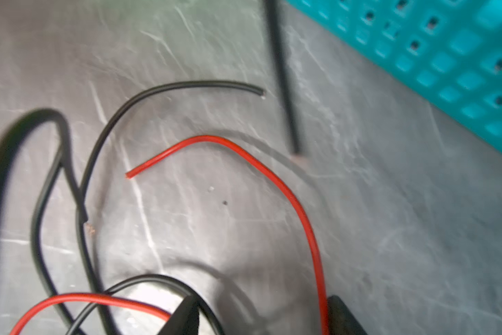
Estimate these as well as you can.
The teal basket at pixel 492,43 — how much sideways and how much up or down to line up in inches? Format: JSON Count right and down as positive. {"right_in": 2.5, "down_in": -3.6}
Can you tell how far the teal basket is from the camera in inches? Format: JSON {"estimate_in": 2.6}
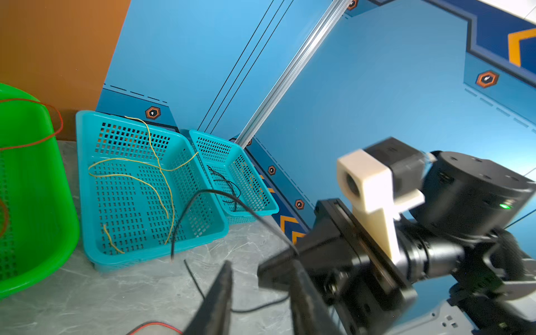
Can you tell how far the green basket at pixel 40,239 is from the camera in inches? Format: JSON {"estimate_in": 10.9}
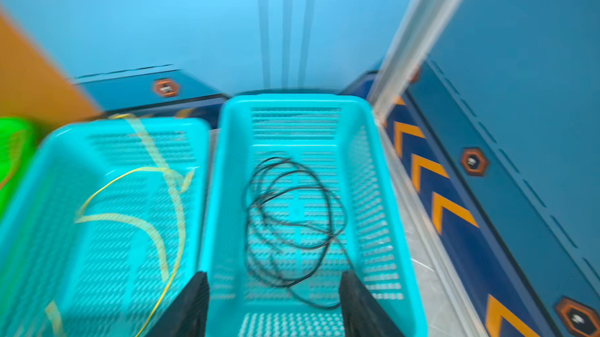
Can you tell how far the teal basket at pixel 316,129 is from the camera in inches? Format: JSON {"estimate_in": 18.0}
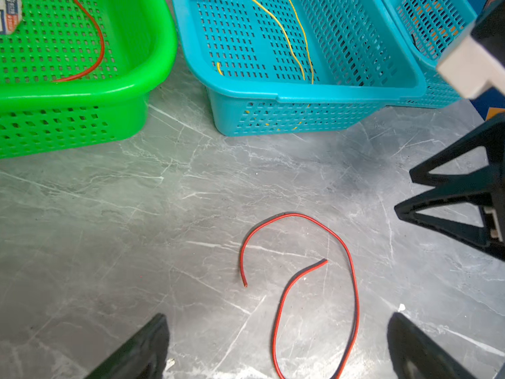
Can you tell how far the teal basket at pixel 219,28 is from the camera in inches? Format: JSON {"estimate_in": 12.8}
